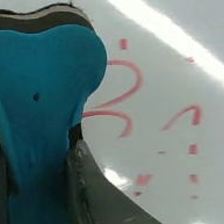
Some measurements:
Camera distance of point (33,197)?
=> 0.130 m from the camera.
Camera distance of the blue eraser near (35,105)?
=> 0.119 m from the camera.
Camera distance of point (93,200)?
=> 0.097 m from the camera.
Camera distance of point (216,56)?
=> 0.174 m from the camera.
Camera distance of point (150,186)?
=> 0.168 m from the camera.
Camera distance of point (117,21)?
=> 0.169 m from the camera.
how far is it point (93,200) to the blue eraser near (35,105)
=> approx 0.034 m
Which is more close to camera, point (48,123) or point (121,42)?
=> Pretty sure it's point (48,123).
